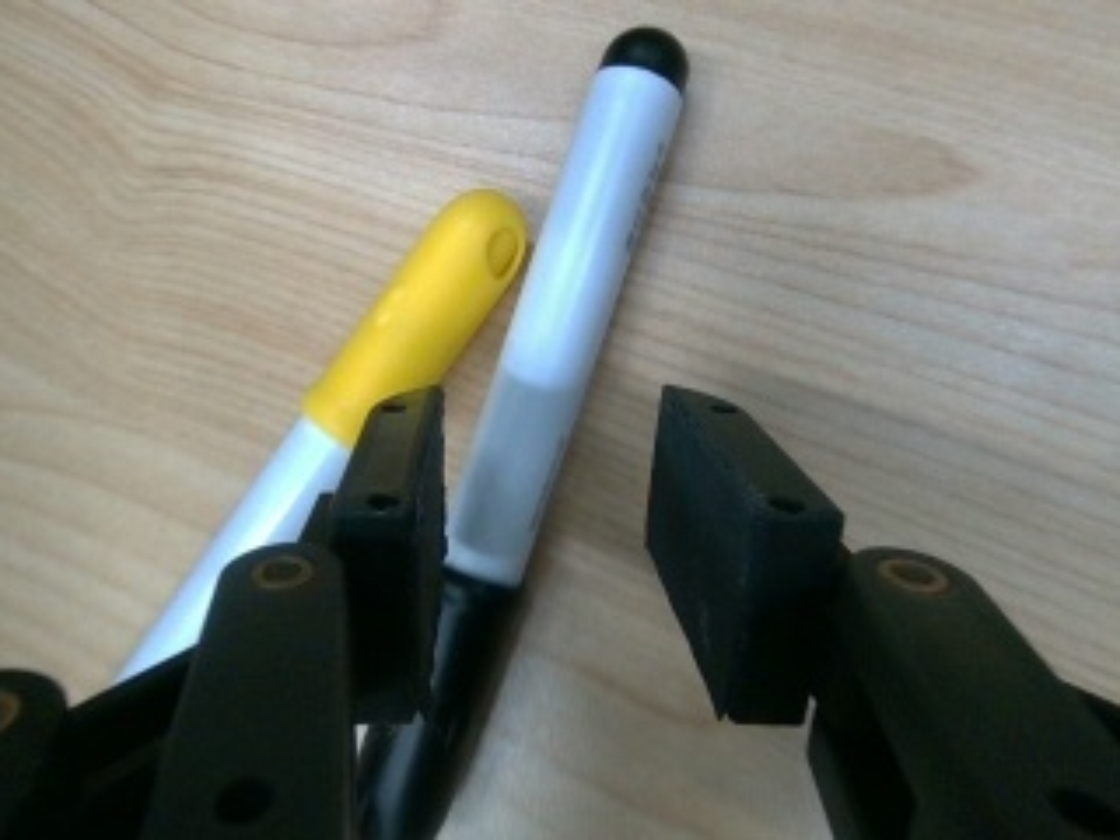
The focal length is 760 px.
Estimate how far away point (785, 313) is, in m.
0.122
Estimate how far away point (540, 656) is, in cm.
12.5
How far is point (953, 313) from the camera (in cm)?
11.6
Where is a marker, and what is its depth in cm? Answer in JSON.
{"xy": [411, 761], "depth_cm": 10.2}
